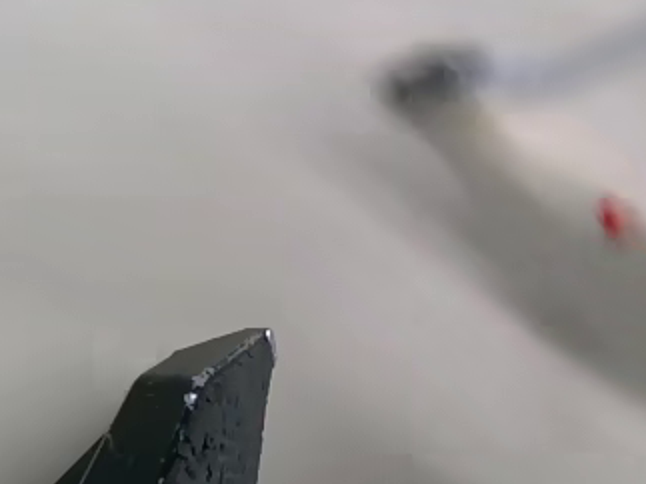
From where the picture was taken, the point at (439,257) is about 15.5 centimetres away.
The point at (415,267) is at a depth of 15.2 centimetres.
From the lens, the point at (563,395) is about 13.0 centimetres away.
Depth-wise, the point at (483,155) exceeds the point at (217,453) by 10.5 centimetres.
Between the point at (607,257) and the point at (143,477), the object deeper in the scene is the point at (607,257).
